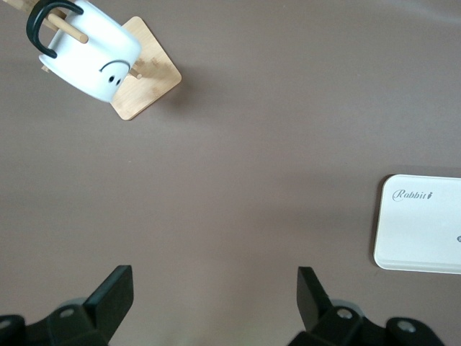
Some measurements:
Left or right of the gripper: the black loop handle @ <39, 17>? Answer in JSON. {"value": "left"}
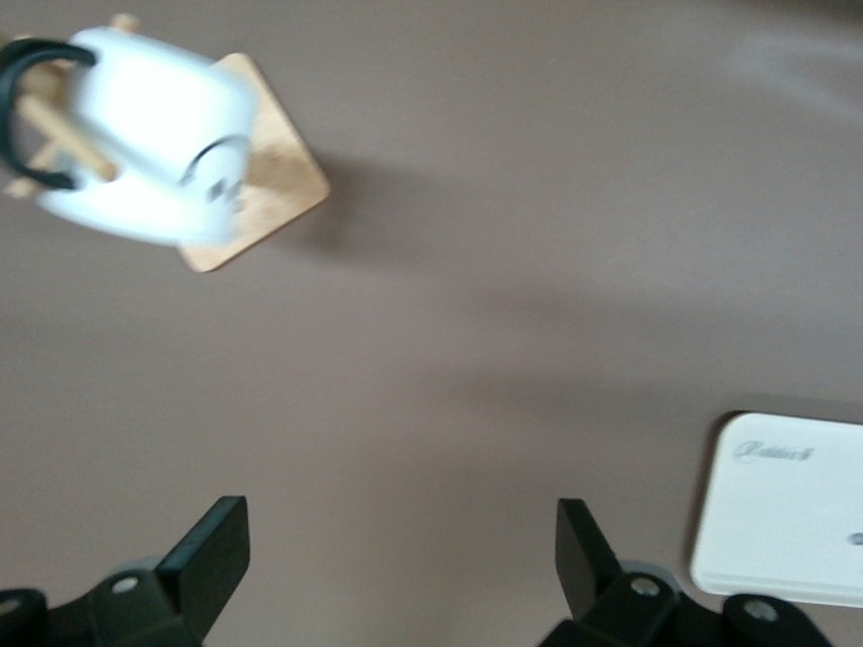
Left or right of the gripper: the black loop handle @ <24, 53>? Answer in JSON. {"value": "left"}
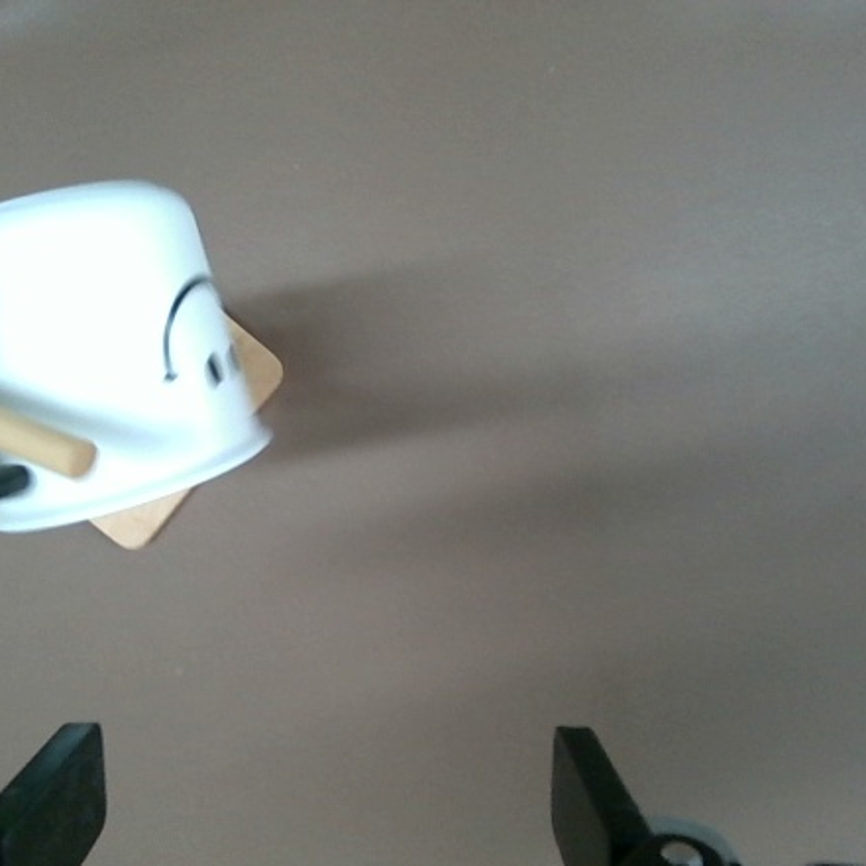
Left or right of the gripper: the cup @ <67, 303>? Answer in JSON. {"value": "left"}
